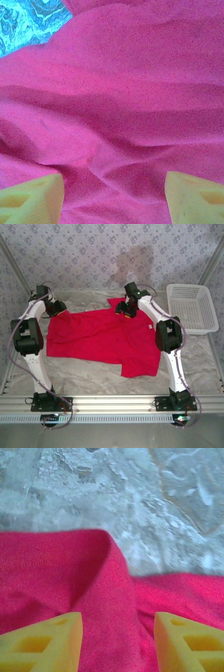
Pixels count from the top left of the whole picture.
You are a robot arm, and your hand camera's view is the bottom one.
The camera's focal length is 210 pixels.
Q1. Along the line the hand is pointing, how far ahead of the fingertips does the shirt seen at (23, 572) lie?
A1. Something like 3.7 cm.

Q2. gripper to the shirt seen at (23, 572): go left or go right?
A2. Hmm, left.

